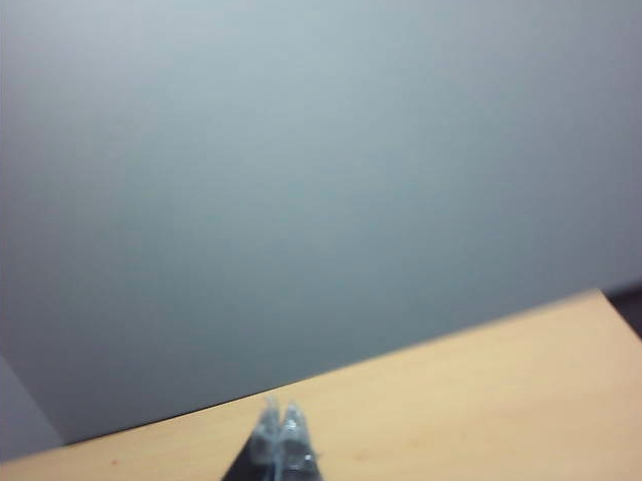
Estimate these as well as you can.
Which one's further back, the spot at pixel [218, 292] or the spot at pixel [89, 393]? the spot at pixel [89, 393]
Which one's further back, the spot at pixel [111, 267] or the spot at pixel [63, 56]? the spot at pixel [111, 267]
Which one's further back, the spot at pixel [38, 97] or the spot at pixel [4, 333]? the spot at pixel [4, 333]
